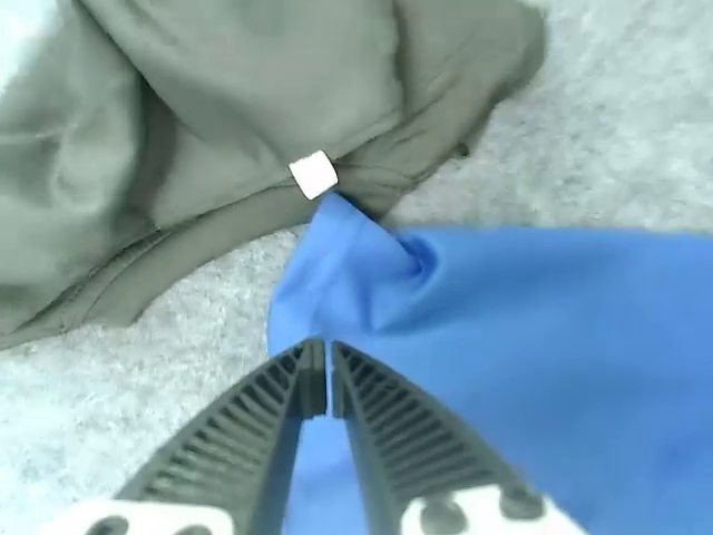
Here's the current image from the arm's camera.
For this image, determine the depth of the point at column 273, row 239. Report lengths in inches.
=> 7.6 in or so.
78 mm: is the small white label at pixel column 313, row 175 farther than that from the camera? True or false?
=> true
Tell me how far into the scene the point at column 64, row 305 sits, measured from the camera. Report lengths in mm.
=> It's about 183 mm away.
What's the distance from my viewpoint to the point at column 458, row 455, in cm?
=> Its depth is about 8.6 cm.
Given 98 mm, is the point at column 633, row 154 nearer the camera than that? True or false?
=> false
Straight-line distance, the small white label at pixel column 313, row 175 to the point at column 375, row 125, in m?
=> roughly 0.026 m
